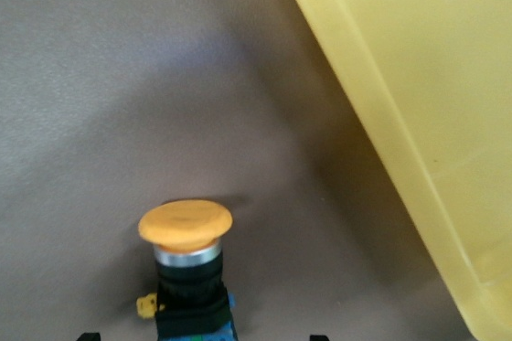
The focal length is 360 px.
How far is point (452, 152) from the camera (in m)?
0.171
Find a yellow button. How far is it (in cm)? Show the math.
Pixel: (186, 226)
Edge pixels: (139, 226), (230, 226)
Size in the image = 230 - 139 = 91 px
Actual size ~ 3.7 cm
Depth = focal length * actual size / size in the image = 360 * 3.7 / 91 = 14.6 cm
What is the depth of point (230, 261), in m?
0.176
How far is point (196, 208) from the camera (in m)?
0.151
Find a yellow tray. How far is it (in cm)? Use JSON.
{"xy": [428, 66], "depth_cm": 15.7}
